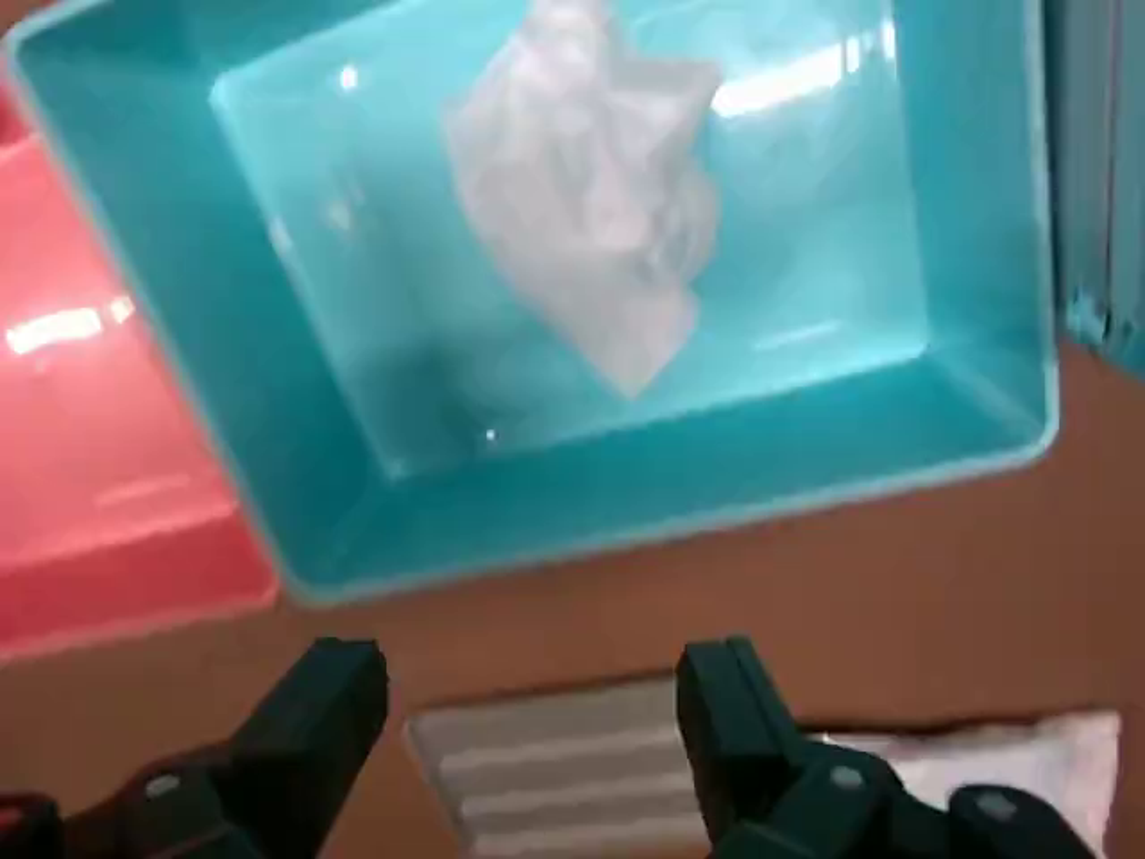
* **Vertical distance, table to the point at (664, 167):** 0.022 m
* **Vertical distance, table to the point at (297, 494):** 0.056 m
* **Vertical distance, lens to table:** 0.338 m
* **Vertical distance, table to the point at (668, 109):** 0.033 m
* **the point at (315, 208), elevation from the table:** 0.000 m
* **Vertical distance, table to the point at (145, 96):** 0.038 m
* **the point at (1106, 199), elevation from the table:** 0.119 m
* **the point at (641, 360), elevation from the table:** 0.054 m
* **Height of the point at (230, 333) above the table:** 0.051 m
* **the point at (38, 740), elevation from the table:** 0.000 m
